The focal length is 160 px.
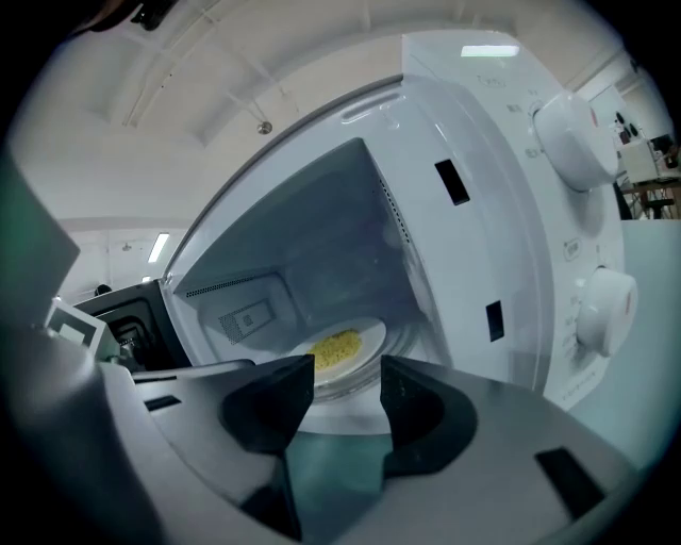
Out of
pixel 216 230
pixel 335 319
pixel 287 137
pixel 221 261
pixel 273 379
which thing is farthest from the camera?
pixel 335 319

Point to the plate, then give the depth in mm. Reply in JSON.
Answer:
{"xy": [368, 340], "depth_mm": 193}

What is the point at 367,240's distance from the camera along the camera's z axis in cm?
34.5

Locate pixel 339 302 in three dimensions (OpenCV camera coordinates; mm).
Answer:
(-6, 72, 396)

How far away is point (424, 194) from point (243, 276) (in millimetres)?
319

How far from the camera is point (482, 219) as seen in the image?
0.206 feet

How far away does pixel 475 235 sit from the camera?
0.066 metres

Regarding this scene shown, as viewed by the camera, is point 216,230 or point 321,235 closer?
point 216,230

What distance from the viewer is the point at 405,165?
70mm

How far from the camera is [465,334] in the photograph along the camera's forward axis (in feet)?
0.246

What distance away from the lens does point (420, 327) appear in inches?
7.26

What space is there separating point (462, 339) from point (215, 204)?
0.662 feet

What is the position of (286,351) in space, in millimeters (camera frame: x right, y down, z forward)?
(-113, 158, 297)

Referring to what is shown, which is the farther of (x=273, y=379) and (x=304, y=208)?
(x=304, y=208)

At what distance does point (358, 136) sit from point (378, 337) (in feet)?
0.643

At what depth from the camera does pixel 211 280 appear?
21.1cm

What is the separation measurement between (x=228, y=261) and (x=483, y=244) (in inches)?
9.67

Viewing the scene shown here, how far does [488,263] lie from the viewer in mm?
65
